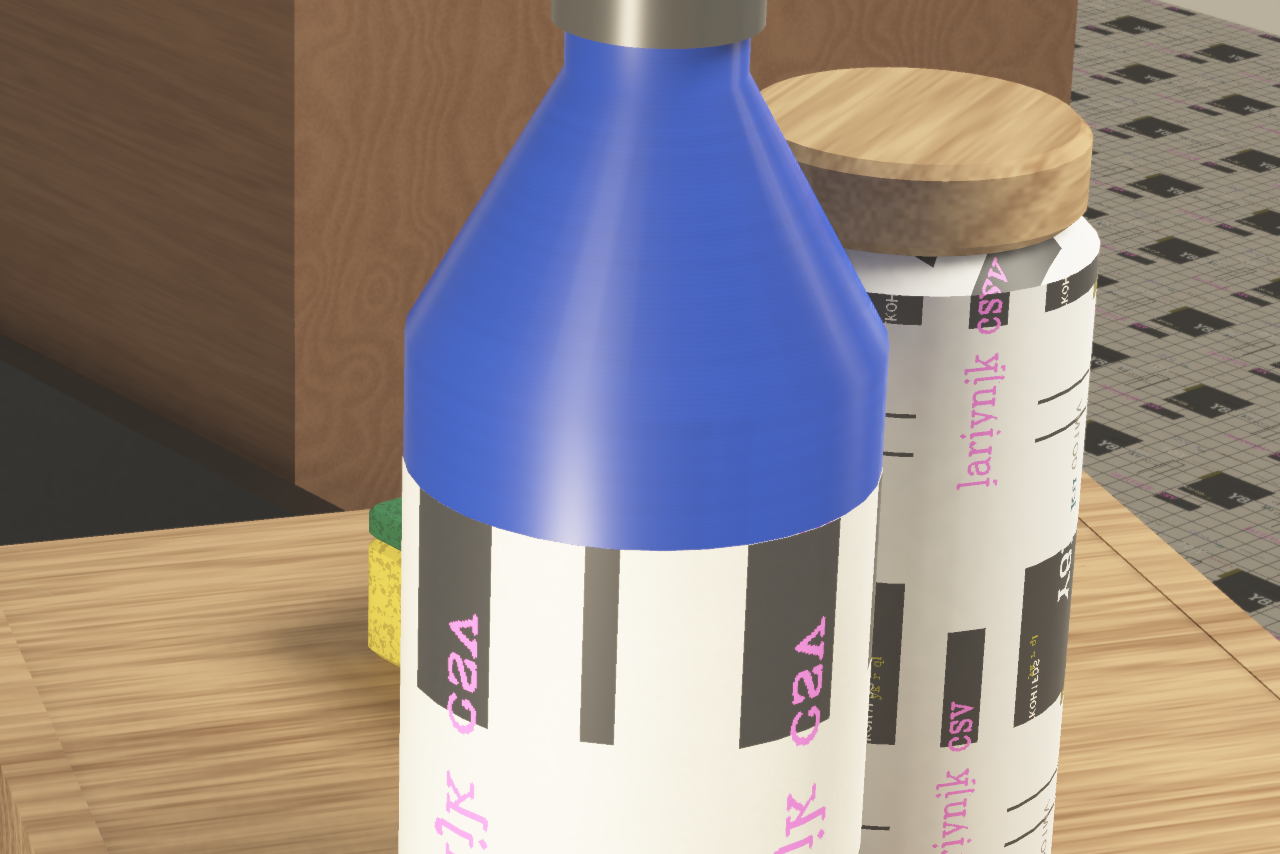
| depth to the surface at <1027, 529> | 61.9 centimeters |
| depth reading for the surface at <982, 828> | 63.5 centimeters |
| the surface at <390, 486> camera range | 177.0 centimeters |
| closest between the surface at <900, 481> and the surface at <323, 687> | the surface at <900, 481> |
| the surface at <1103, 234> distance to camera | 535.6 centimeters |
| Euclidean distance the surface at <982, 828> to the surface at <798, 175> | 14.5 centimeters |
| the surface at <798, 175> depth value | 53.8 centimeters |
